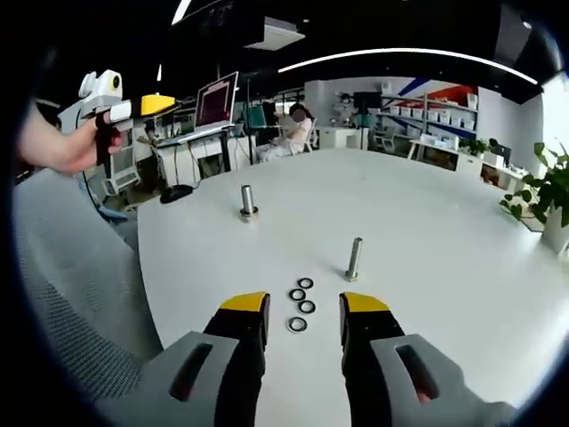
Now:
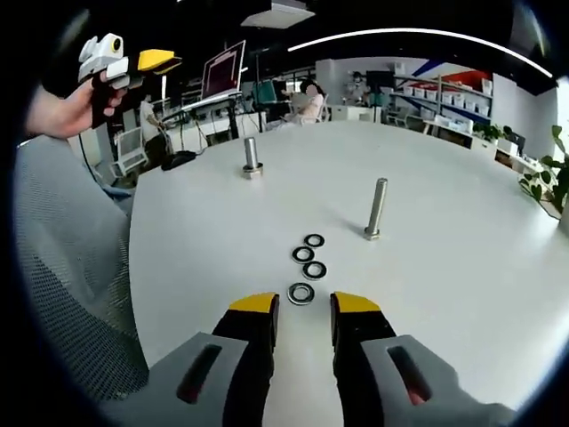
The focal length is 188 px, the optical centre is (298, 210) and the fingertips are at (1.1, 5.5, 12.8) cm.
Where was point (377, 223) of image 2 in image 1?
[355, 268]
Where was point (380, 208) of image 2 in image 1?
[358, 257]
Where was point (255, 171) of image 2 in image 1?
[252, 216]
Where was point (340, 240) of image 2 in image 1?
[326, 283]
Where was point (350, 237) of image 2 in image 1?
[334, 279]
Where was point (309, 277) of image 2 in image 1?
[303, 313]
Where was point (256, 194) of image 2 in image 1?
[253, 237]
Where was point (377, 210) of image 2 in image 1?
[355, 258]
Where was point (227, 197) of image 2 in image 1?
[227, 239]
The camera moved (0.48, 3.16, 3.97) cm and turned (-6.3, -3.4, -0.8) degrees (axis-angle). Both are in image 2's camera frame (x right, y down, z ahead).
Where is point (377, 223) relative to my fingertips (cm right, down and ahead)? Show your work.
Match in image 1: (355, 268)
Lens distortion: too large to triangulate
Depth by eye ≈ 15.7 cm
Right of the camera ≈ 7.0 cm
Down from the camera ≈ 1.2 cm
Offset = (right, down, depth) - fingertips = (7.0, 1.2, 15.7) - (1.1, 5.5, 12.8) = (5.9, -4.3, 2.9) cm
Would the fingertips close on that exact spot? no
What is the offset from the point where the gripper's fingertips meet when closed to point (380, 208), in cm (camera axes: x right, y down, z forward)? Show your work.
Match in image 1: (358, 257)
Lens distortion: too large to triangulate
Depth by eye ≈ 14.9 cm
Right of the camera ≈ 7.0 cm
Down from the camera ≈ -0.2 cm
Offset = (right, down, depth) - fingertips = (7.0, -0.2, 14.9) - (1.1, 5.5, 12.8) = (5.9, -5.7, 2.1) cm
Would the fingertips close on that exact spot? no
